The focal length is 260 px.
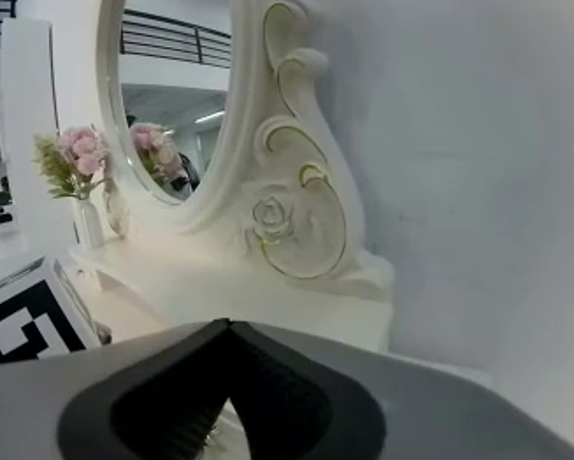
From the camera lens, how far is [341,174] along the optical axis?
0.257m

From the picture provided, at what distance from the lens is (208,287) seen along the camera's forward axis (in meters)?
0.367

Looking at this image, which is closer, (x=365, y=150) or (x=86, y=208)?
(x=365, y=150)

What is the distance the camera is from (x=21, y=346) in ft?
0.306

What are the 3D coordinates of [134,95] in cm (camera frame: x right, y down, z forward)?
(-34.3, -30.8, 49.4)

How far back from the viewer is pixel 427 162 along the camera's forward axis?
0.249 m

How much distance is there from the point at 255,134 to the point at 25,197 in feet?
4.077

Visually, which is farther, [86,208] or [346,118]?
[86,208]

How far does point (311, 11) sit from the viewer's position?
0.721ft

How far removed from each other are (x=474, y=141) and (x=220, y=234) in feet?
1.054

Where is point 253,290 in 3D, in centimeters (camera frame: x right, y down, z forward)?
(-4.2, 7.9, 34.1)

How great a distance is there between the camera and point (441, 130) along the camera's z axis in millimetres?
233

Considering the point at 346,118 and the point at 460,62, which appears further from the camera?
the point at 346,118

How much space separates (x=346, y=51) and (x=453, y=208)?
0.625 ft

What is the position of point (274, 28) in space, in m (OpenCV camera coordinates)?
(-0.005, -0.203, 0.228)

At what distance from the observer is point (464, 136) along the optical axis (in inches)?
8.85

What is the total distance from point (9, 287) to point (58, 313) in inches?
1.25

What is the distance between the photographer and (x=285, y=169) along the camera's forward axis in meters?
0.285

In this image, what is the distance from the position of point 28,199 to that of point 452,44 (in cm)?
145.5

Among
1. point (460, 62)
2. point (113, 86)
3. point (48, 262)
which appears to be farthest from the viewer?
point (113, 86)

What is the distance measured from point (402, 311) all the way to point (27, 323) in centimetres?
33.8

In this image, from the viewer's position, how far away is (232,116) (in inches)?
11.24

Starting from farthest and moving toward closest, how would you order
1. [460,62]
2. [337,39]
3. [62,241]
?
[62,241], [337,39], [460,62]
